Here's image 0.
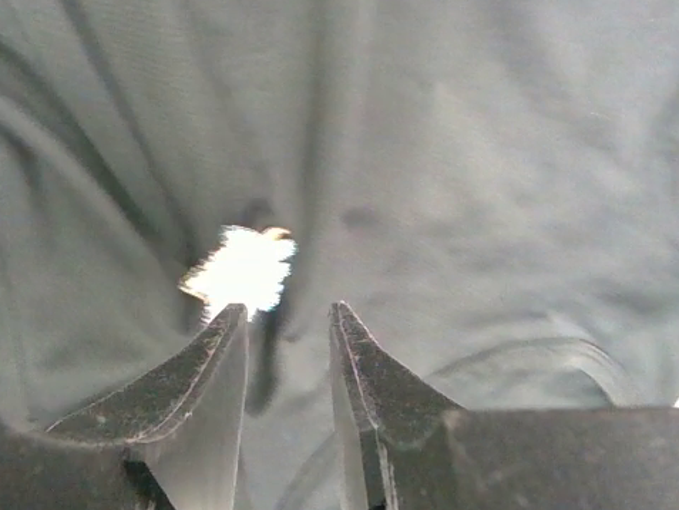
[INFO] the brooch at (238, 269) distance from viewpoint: 18.8cm
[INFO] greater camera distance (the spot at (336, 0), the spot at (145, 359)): the spot at (145, 359)
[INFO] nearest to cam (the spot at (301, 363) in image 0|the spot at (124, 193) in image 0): the spot at (124, 193) in image 0
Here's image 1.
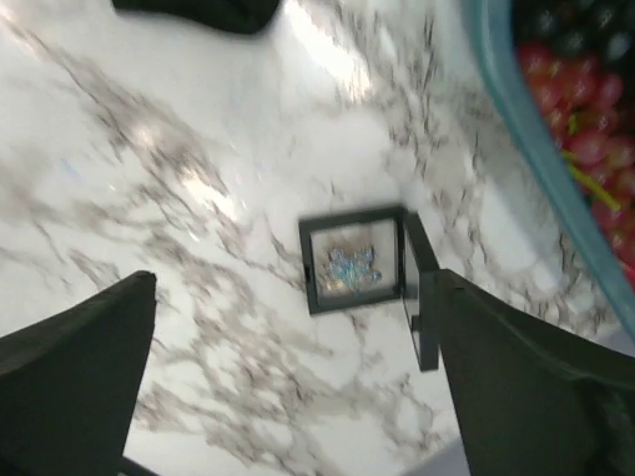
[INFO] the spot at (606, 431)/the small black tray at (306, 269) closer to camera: the spot at (606, 431)
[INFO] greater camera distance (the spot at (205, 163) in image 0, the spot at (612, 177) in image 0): the spot at (612, 177) in image 0
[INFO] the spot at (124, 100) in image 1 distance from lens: 25.8cm
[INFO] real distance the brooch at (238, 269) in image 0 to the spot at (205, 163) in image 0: 3.9cm
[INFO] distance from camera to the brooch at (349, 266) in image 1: 32.8cm
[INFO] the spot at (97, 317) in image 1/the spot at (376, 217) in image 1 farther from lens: the spot at (376, 217) in image 1
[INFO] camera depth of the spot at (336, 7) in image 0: 16.3cm
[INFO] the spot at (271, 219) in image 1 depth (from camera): 30.5cm
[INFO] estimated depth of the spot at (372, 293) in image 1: 33.9cm
